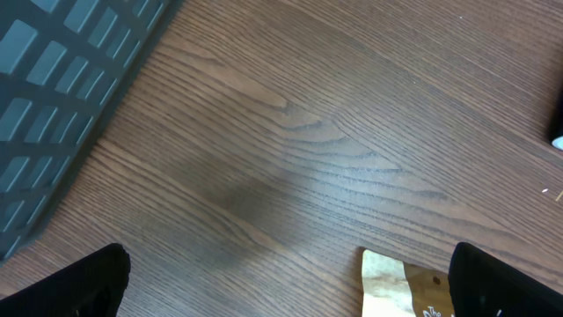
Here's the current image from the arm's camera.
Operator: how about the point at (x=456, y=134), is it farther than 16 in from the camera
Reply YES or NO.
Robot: NO.
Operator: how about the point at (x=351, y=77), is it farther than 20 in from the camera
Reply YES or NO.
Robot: NO.
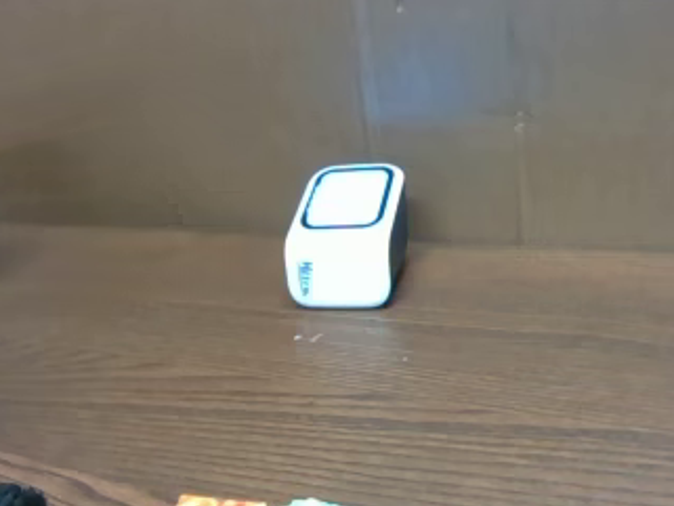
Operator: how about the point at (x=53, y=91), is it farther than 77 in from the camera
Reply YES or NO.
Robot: NO.
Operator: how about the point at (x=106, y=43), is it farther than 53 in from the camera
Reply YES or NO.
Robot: NO.
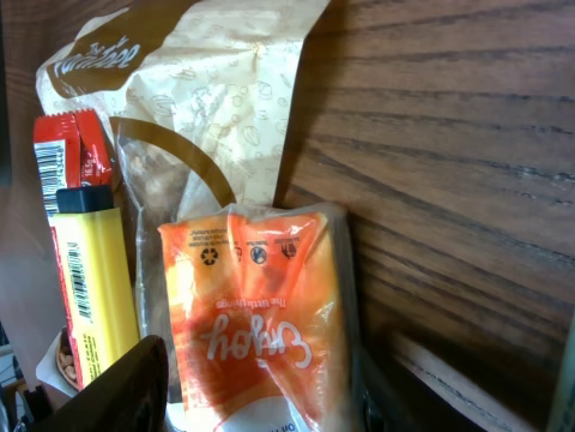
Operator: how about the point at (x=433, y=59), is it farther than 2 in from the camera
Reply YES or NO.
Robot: YES.
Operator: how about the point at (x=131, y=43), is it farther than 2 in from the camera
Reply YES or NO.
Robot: YES.
